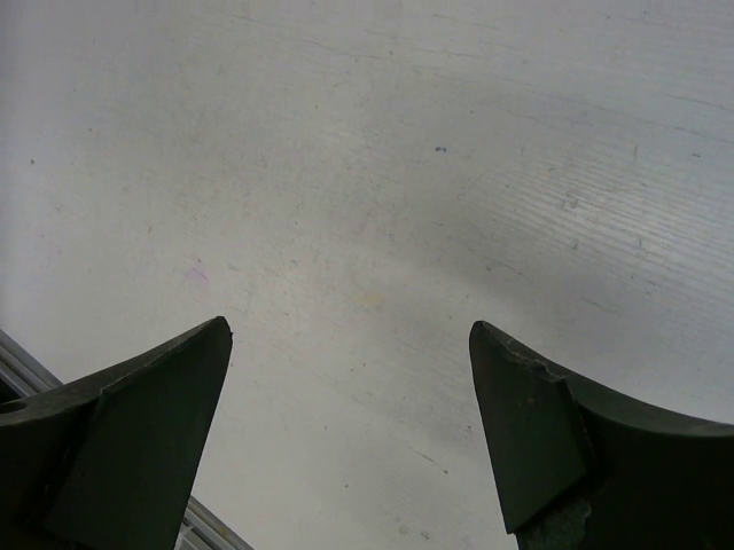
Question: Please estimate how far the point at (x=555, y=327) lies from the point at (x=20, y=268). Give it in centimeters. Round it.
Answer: roughly 56 cm

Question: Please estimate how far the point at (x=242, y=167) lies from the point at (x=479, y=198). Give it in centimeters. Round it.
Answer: roughly 19 cm

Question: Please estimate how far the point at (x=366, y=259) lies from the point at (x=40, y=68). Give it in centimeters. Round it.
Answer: roughly 43 cm

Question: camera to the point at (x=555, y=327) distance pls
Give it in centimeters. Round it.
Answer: Approximately 25 cm.

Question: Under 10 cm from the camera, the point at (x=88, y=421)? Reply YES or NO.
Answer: YES

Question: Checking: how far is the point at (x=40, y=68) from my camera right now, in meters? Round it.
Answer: Close to 0.46 m.

